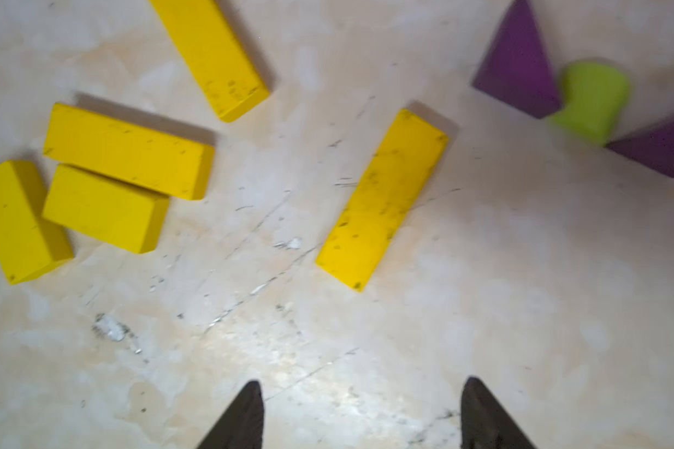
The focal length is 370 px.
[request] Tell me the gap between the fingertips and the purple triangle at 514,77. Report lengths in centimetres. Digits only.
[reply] 15.6
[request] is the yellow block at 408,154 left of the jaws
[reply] no
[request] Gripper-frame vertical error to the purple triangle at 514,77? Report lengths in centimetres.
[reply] up: 5.8
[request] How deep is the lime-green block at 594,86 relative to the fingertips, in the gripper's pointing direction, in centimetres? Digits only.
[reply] 12.9
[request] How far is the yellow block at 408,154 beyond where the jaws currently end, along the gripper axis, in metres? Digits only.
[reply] 0.122
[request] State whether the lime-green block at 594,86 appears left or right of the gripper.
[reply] right
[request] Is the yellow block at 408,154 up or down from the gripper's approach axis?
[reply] up
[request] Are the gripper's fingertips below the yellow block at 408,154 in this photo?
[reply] yes
